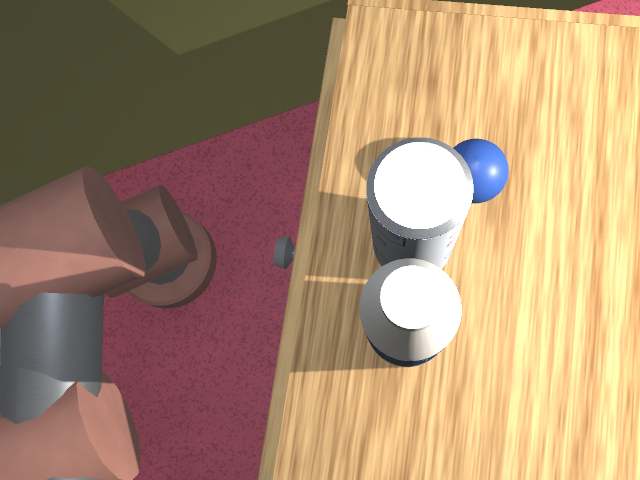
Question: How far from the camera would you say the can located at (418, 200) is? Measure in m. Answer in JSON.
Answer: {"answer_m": 0.332}

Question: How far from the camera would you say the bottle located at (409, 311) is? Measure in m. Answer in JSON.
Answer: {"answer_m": 0.316}

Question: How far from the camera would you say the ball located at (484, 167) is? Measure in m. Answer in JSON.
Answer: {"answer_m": 0.427}

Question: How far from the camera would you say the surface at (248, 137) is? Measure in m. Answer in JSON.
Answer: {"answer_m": 0.866}

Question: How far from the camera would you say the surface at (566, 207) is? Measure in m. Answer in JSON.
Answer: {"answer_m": 0.458}

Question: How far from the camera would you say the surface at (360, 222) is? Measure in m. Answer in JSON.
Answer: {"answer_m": 0.470}

